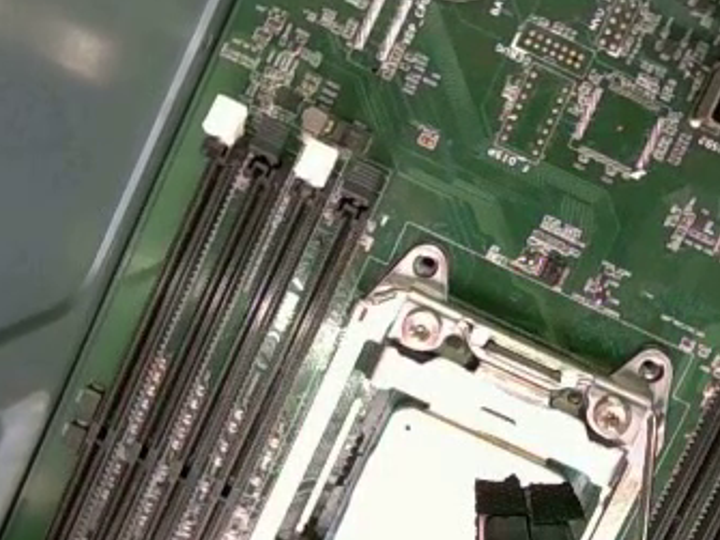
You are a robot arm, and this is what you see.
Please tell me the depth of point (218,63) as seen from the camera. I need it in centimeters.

19.1 centimeters

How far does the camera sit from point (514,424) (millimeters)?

187 millimeters

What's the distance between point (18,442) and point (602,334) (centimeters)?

13.5 centimeters

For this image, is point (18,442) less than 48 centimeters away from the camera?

Yes

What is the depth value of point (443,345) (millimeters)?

188 millimeters

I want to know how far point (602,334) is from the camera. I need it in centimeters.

18.8 centimeters

